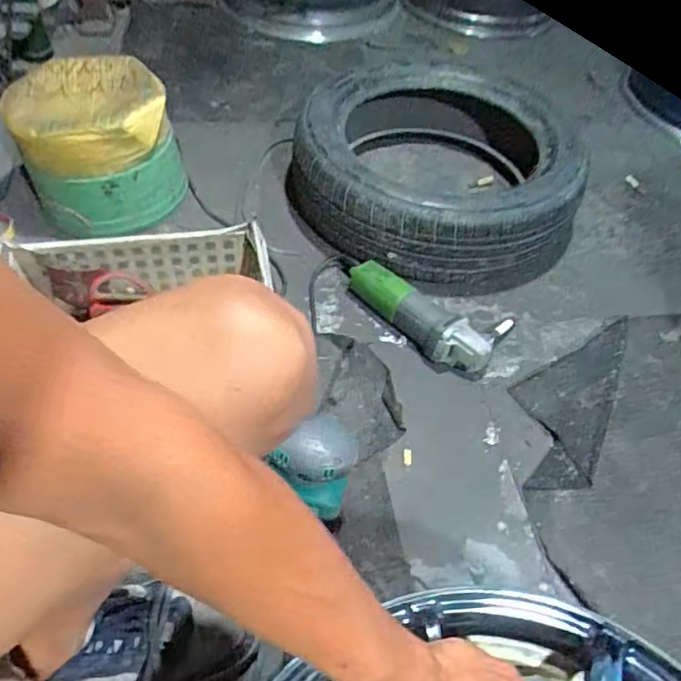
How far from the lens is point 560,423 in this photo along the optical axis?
2.473ft

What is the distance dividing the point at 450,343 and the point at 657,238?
1.814ft

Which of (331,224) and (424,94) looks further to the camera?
(424,94)

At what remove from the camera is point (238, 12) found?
4.595ft

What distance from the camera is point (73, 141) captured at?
0.812 m

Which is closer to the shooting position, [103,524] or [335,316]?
[103,524]

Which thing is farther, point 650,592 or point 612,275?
point 612,275

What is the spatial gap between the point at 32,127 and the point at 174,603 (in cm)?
69.7

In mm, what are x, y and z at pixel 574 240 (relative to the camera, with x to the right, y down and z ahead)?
(431, -184, 1007)

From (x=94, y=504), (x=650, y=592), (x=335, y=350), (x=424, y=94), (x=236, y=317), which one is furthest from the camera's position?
(x=424, y=94)

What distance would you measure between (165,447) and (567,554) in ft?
1.934

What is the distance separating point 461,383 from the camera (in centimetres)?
79.4

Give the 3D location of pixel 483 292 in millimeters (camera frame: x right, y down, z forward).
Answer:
(238, -81, 909)

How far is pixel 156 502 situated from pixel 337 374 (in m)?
0.563

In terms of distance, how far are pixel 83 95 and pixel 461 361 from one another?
71.5cm

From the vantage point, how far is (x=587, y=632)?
0.411 metres

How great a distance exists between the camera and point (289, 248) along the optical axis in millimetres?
947

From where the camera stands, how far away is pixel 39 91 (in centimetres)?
89.7

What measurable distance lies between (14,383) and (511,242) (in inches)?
30.61

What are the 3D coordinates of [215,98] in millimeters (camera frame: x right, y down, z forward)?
(-300, -583, 1309)

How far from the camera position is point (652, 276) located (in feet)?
3.200

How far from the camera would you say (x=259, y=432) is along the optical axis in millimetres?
308

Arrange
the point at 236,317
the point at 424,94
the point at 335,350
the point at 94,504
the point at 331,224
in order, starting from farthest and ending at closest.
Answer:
the point at 424,94 > the point at 331,224 > the point at 335,350 > the point at 236,317 > the point at 94,504
